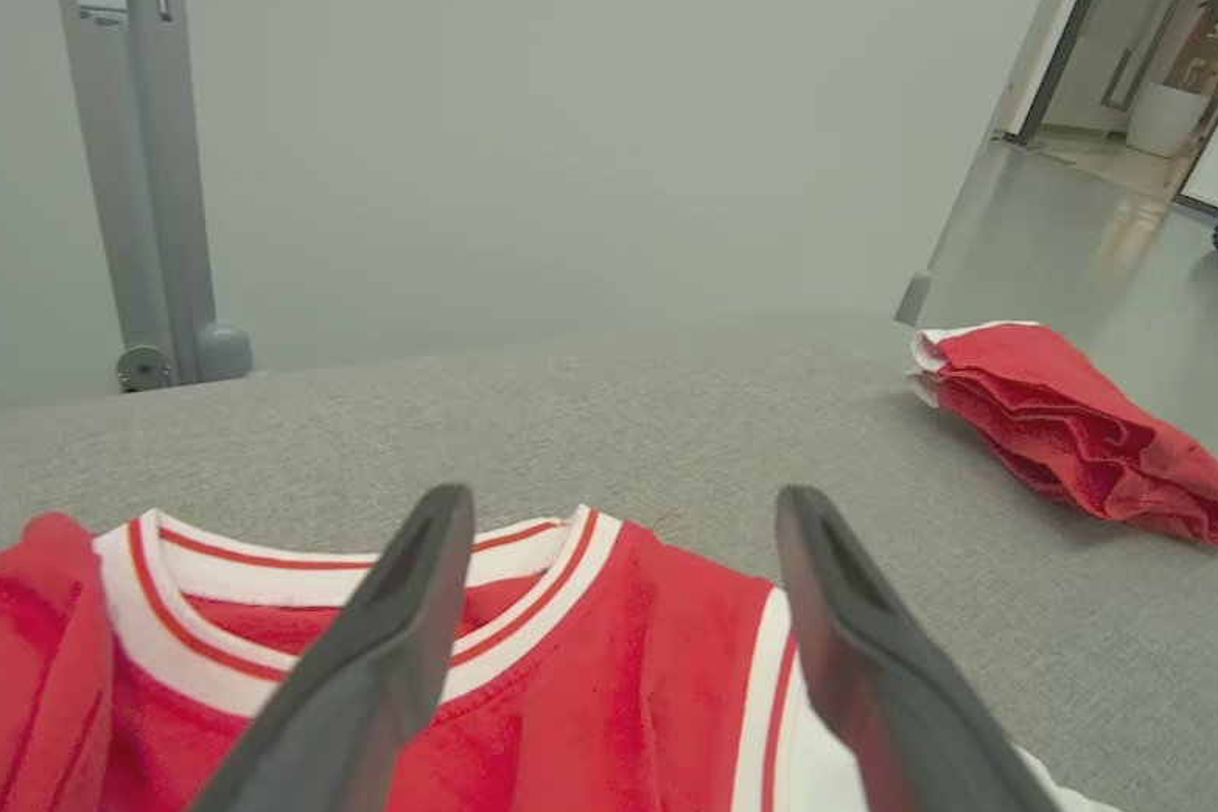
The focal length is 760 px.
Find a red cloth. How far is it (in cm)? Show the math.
Pixel: (1097, 456)
Opposite edges: (1037, 492), (1117, 388)
Span in pixels = √((1117 − 1037)² + (492 − 388)²) = 131 px
Real span ≈ 6.0 cm
Depth = focal length × real span ÷ span in pixels = 760 × 6.0 ÷ 131 = 34.8 cm
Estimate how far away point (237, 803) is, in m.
0.063
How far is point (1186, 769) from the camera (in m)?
0.256
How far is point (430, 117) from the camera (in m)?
0.642
